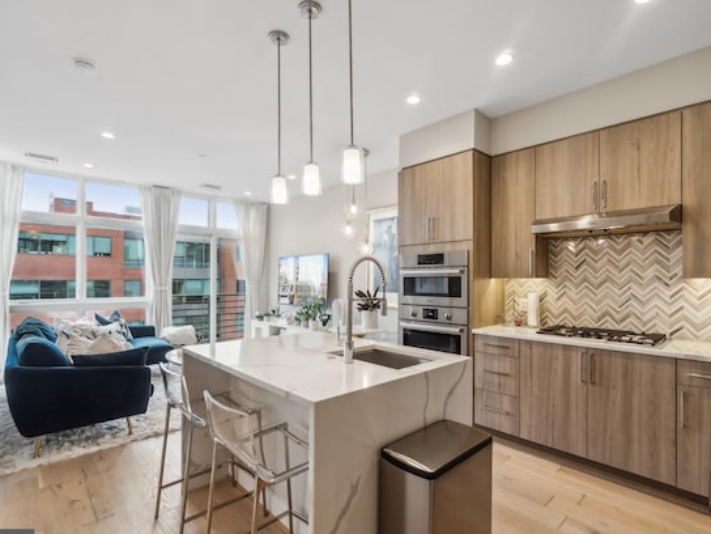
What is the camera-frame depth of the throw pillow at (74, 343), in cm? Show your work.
Edges: (58, 342), (91, 342)
Actual span across the view ≈ 32.9 cm
Span in the image = 91 - 58 = 33 px
Focal length ≈ 370 px
Distance from the camera = focal length * actual span / span in the image = 370 * 32.9 / 33 = 368.9 cm
